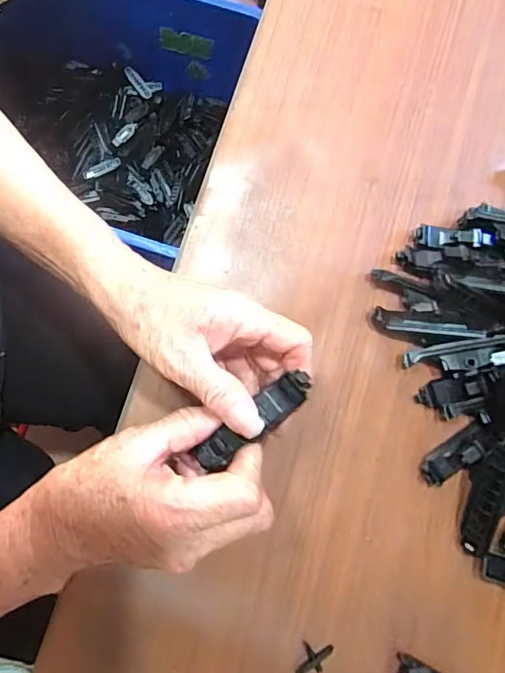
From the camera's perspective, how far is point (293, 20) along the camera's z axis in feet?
1.20

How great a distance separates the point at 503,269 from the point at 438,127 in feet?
0.43

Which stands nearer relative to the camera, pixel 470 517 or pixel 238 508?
pixel 238 508

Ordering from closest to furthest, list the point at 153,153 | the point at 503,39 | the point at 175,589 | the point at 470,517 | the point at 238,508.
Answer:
the point at 238,508 < the point at 175,589 < the point at 470,517 < the point at 503,39 < the point at 153,153

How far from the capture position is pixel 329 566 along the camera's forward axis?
0.35 m

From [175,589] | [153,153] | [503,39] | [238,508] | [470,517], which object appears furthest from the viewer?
[153,153]

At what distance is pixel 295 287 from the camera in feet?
1.19

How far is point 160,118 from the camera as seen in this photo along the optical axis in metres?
0.86

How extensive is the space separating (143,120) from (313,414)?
2.444ft

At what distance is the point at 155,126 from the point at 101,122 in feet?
0.36

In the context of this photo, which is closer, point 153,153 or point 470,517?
point 470,517

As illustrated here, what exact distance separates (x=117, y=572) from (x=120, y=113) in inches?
32.04

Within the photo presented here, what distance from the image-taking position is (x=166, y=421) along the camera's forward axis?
0.26 meters

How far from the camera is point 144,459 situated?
253mm

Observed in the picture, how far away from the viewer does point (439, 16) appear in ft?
1.27

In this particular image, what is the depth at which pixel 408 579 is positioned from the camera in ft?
1.20

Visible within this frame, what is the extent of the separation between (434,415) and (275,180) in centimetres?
20.9

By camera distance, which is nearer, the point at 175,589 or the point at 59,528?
the point at 59,528

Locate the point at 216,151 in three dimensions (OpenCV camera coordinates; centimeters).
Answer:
(-3.1, -14.8, 35.0)

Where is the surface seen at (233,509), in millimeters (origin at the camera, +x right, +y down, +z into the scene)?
(-12, 79, 234)

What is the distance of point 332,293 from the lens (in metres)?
0.37

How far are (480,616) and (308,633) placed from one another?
0.12 meters

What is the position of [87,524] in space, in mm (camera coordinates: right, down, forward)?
(-86, 92, 238)
